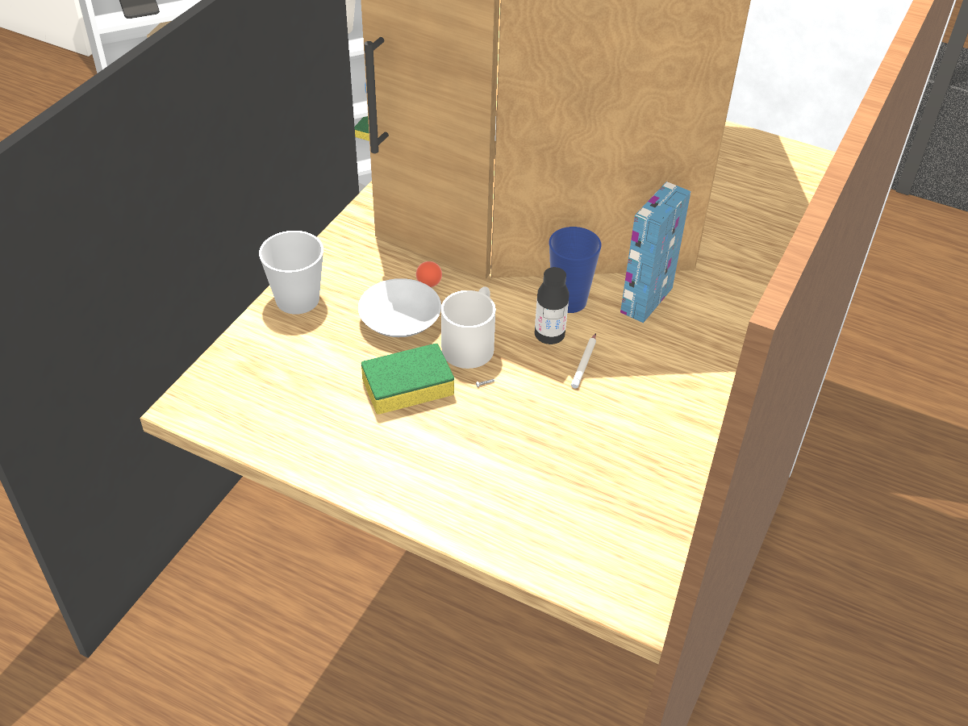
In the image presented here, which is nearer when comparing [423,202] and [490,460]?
[490,460]

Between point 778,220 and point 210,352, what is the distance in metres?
0.888

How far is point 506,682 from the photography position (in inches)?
85.38

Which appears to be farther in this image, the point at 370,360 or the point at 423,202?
the point at 423,202

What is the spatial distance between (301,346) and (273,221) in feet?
2.463

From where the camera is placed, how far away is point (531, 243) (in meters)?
1.620

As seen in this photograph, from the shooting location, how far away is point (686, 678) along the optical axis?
148.3 centimetres

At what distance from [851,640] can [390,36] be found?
4.965ft

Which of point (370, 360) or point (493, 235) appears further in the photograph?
point (493, 235)

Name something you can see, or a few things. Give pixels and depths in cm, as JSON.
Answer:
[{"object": "sponge", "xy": [407, 378], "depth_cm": 147.1}, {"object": "cup", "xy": [575, 269], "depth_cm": 154.3}]

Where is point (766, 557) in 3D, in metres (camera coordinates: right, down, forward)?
(0.594, 0.409, 2.380)

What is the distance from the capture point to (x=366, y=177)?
3.244m

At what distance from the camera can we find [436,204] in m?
1.608

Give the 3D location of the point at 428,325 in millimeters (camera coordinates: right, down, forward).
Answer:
(-76, -51, 1552)

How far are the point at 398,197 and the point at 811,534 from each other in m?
1.291

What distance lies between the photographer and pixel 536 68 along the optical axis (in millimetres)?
1416

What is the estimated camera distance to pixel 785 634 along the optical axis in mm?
2254

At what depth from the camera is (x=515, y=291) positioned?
5.389ft
